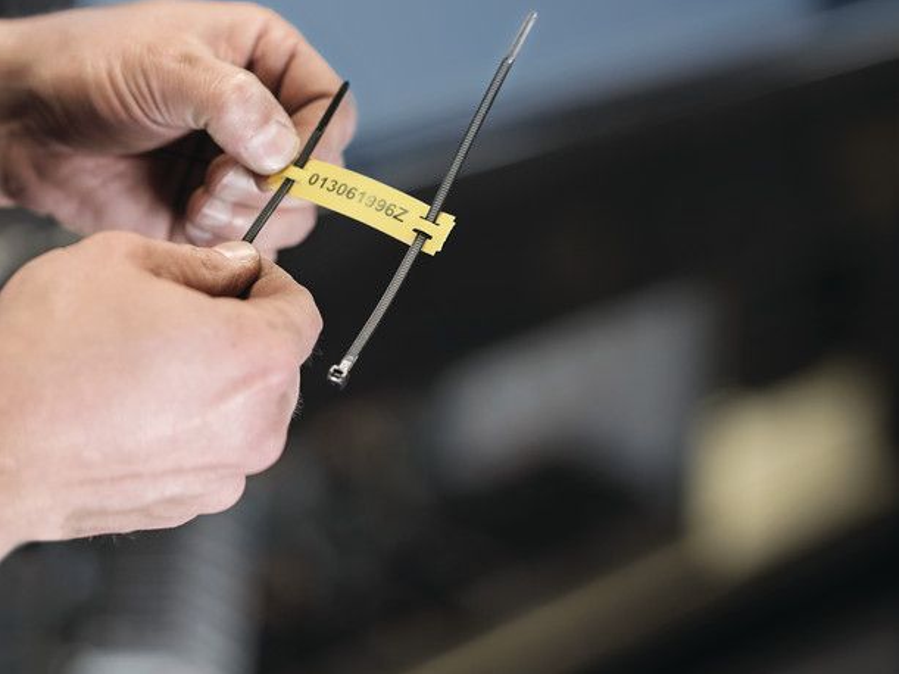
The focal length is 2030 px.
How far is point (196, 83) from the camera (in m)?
0.627
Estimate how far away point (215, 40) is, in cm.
65.6
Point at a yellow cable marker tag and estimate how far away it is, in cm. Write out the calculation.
Location: (365, 202)
Edges: (269, 175), (448, 234)
Span in pixels = √((448 - 269)² + (234 - 175)²) = 188 px
True span ≈ 5.6 cm
Distance = focal length · true span / span in pixels = 2030 · 5.6 / 188 = 60.5 cm
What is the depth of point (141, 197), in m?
0.685
